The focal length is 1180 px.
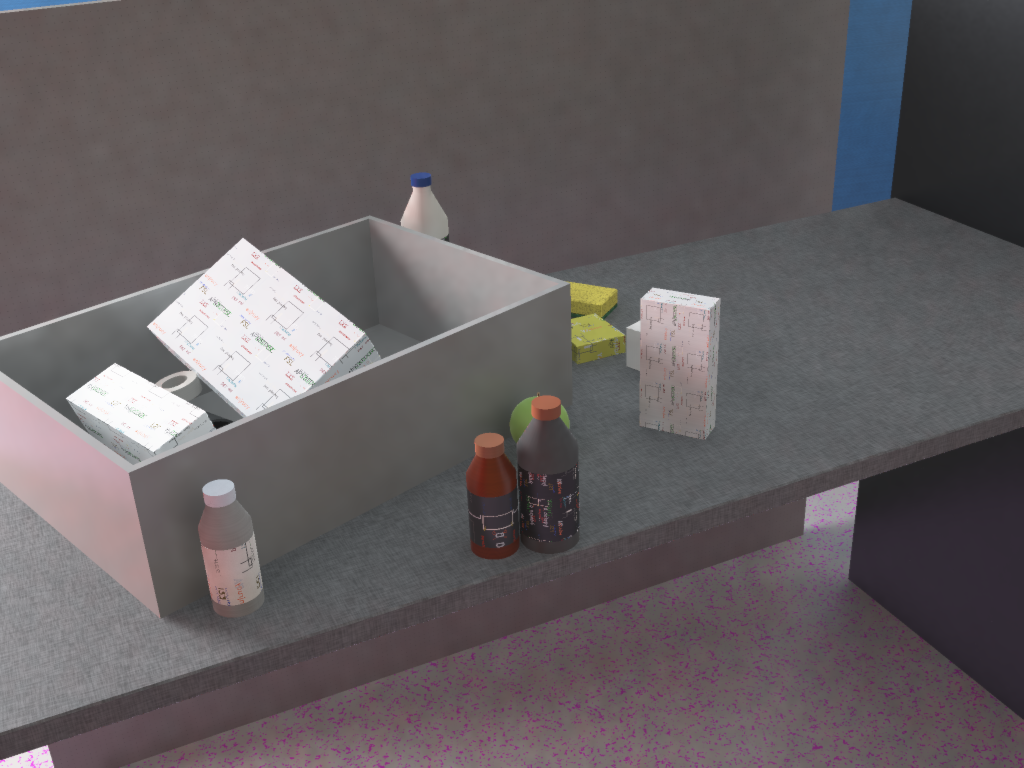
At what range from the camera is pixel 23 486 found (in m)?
1.359

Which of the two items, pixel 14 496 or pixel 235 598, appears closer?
pixel 235 598

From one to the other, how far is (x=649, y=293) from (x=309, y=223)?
74.1 cm

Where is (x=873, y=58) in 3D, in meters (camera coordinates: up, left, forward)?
(1.188, -1.319, 4.312)

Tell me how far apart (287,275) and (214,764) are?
1.178 metres

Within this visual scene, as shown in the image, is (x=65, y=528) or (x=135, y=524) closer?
(x=135, y=524)

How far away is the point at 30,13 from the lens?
5.379ft

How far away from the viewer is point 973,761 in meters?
2.138

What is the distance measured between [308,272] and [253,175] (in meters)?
0.295

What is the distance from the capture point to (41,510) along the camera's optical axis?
1341 mm

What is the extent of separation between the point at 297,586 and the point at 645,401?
19.47 inches

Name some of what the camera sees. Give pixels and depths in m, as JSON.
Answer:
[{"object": "bottle", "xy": [548, 480], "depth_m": 1.205}]

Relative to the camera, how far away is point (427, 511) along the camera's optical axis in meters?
1.329

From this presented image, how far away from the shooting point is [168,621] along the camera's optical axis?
117.1cm

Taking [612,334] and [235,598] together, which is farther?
[612,334]

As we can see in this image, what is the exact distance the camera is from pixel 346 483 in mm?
1298

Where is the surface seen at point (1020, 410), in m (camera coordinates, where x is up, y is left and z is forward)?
(-0.033, -0.638, 1.483)

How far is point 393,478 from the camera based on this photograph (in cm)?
134.8
